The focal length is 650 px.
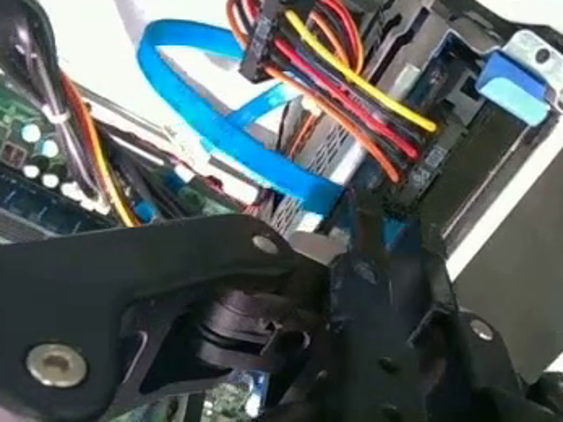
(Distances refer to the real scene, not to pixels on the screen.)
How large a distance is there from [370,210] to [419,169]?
2.8cm

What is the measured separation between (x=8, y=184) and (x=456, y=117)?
0.740 ft

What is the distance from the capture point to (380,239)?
125mm

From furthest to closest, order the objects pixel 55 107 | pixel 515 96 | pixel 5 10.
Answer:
pixel 55 107
pixel 5 10
pixel 515 96

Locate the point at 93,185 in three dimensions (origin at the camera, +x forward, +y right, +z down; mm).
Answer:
(271, -76, -10)

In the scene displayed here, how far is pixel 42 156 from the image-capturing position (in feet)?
1.023

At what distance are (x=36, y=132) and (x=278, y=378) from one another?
0.224 metres

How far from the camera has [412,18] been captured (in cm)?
19.2

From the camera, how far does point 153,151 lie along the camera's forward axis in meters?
0.264

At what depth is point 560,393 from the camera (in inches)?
4.37

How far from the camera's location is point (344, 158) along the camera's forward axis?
0.553ft

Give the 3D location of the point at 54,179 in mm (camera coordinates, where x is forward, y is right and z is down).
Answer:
(306, -103, -14)

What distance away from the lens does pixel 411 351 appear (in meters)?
0.093

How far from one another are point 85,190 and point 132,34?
0.078m

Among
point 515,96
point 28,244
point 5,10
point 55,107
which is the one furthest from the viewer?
point 55,107

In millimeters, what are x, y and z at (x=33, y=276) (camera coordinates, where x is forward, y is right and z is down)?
(83, -31, 8)

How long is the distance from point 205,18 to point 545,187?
0.166 m

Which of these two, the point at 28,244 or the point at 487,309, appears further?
the point at 487,309

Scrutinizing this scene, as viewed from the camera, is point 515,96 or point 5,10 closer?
point 515,96

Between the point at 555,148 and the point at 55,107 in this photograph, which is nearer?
the point at 555,148

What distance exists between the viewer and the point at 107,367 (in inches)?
2.95

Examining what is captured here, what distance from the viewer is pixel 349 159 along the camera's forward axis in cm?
16.8

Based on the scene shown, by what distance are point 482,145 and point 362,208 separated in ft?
0.146
